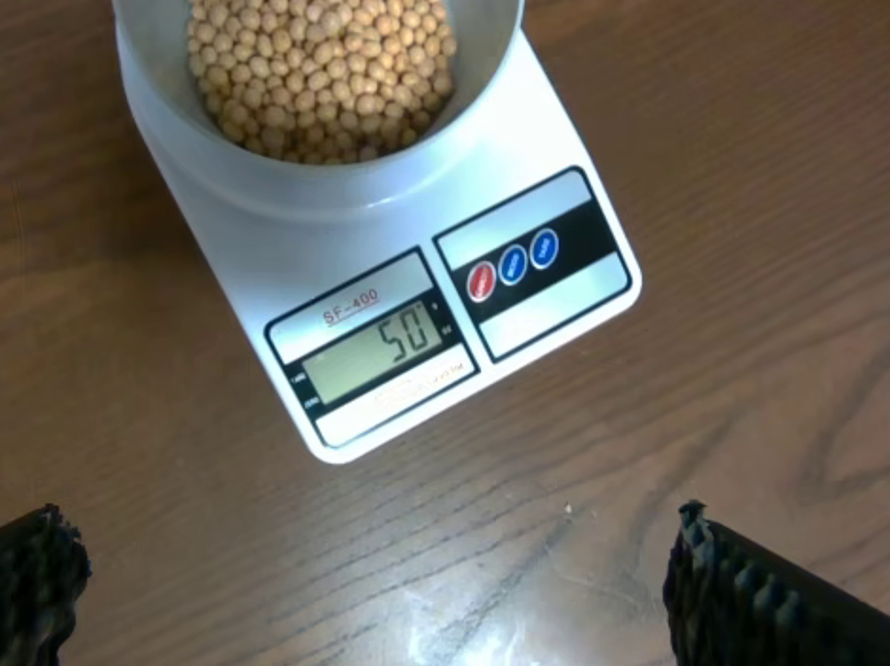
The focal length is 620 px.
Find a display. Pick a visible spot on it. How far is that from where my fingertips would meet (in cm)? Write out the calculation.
Where the fingertips would meet: at (373, 555), depth: about 9.5 cm
Display: at (398, 337), depth: about 23.8 cm
Forward = object depth - fingertip depth = 23.8 - 9.5 = 14.3 cm
Right of the fingertips: about 0.8 cm
Down from the fingertips: about -3.4 cm
Total distance = sqrt(forward^2 + right^2 + down^2) = sqrt(14.3^2 + 0.8^2 + (-3.4)^2) = 14.7 cm
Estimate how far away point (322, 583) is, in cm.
24.8
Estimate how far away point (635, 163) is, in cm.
26.9
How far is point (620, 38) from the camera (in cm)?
27.2
